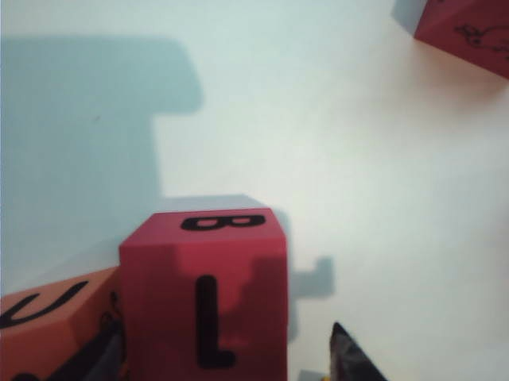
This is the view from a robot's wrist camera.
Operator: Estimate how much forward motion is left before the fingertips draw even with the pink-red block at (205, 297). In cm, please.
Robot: 1.6 cm
